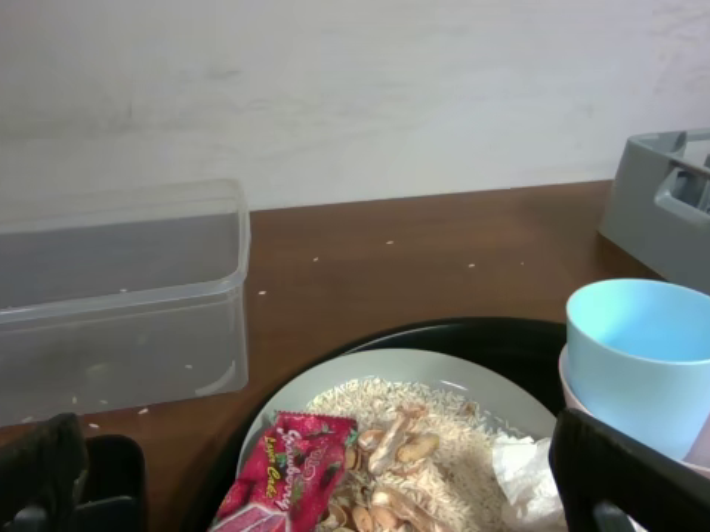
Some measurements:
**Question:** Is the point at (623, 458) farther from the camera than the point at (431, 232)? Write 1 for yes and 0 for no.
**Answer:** 0

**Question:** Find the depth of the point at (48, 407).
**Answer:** about 30.5 cm

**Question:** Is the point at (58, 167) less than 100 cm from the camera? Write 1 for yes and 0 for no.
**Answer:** 1

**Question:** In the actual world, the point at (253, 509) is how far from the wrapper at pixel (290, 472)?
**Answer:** about 2.6 cm

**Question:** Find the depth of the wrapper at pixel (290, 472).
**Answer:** about 23.6 cm

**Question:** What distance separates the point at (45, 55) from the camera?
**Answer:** about 46.9 cm

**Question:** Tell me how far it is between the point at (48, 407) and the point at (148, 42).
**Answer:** about 37.5 cm

